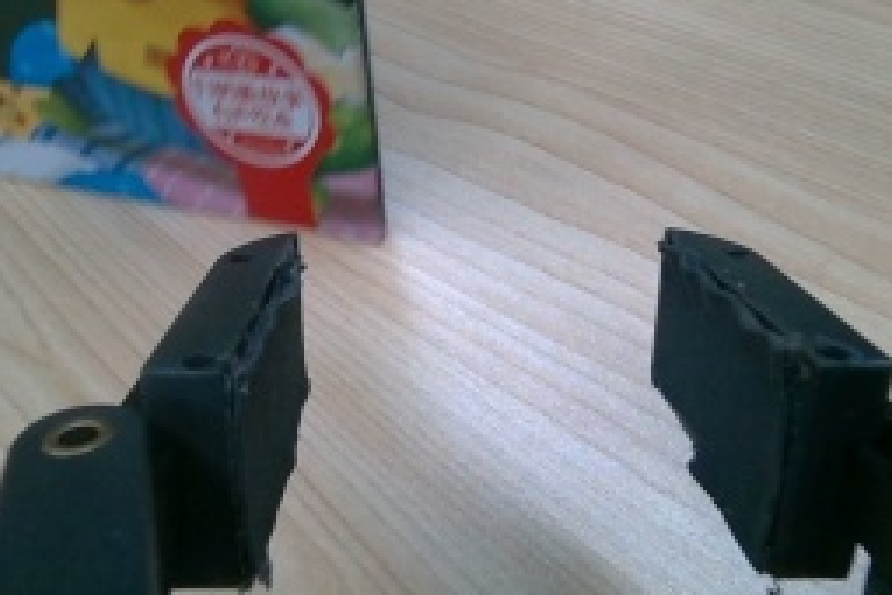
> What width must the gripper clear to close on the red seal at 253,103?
3.8 centimeters
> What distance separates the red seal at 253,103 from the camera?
16.2 centimeters
